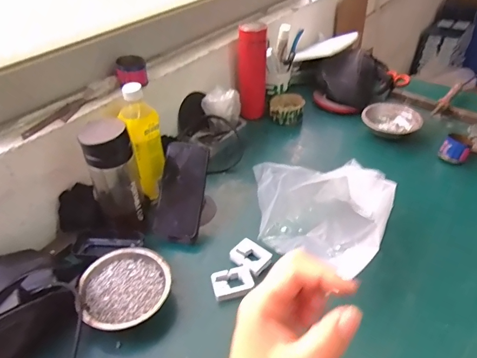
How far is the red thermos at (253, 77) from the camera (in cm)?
89.3
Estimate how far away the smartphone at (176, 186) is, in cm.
65.7
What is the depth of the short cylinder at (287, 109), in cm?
94.5
